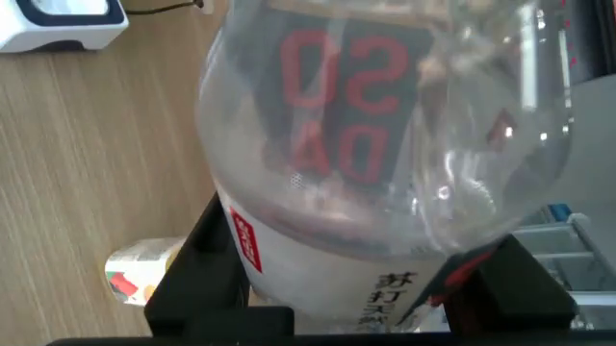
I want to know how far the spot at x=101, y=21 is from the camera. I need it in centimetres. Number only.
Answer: 33
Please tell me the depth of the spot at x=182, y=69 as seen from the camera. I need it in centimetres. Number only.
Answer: 48
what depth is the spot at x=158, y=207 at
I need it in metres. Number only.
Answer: 0.41
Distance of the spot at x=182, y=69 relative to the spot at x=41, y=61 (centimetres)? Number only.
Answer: 18
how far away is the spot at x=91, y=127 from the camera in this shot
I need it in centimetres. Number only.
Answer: 35
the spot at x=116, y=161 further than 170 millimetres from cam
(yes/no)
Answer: yes
